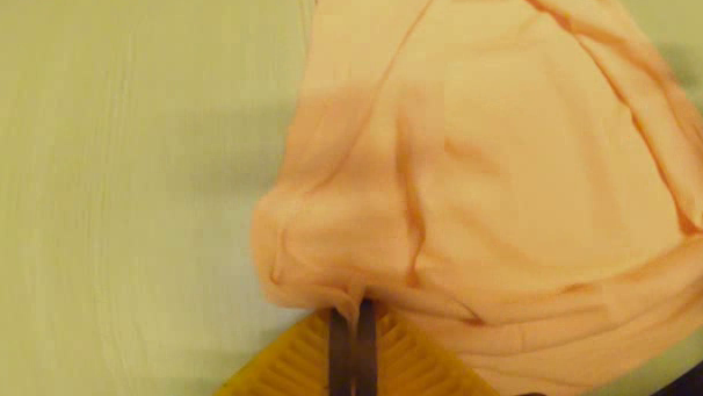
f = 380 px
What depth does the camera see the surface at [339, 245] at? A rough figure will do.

171 mm

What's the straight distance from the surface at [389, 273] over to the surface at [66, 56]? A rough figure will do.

297 mm

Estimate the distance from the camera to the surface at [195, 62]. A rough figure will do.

206 mm

